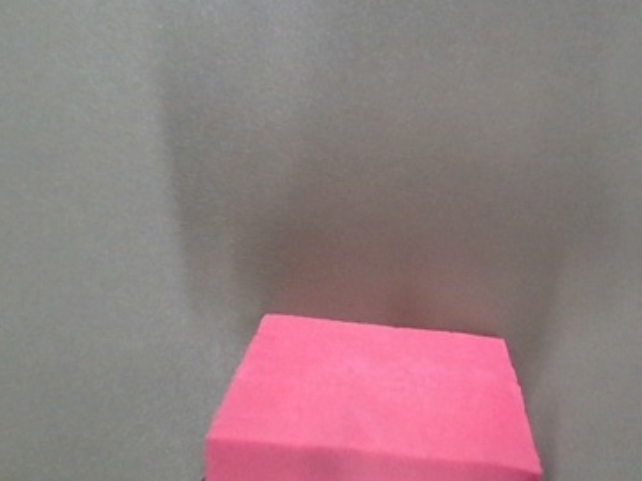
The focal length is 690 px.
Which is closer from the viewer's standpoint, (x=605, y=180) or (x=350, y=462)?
(x=350, y=462)

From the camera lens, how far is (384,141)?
0.16 meters

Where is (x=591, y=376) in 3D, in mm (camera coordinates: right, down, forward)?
(71, 36, 174)

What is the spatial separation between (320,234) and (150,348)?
53mm

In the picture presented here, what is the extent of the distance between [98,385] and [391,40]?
0.373 feet

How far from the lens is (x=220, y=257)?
17.5cm

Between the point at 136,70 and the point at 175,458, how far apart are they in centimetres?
10.0

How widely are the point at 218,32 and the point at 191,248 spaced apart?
0.05 meters

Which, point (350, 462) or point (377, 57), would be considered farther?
point (377, 57)

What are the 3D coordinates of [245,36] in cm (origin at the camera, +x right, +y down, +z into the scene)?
(-1.7, -4.7, 16.0)

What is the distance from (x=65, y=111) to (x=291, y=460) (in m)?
0.10

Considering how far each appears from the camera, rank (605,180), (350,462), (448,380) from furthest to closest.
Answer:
(605,180) → (448,380) → (350,462)

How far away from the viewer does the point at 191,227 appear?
17.3 centimetres

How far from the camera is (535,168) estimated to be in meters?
0.16

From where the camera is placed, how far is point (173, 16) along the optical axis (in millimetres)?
161

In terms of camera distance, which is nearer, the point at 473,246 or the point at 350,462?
the point at 350,462

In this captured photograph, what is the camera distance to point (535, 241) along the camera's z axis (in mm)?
166

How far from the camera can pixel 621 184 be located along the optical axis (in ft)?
0.53

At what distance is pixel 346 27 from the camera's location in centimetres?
15.7

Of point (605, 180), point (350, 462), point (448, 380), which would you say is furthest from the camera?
point (605, 180)

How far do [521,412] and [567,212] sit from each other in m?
0.06

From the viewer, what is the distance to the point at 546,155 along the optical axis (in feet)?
0.53

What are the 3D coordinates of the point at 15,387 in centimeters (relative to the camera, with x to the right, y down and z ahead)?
(-7.7, 3.7, 18.8)
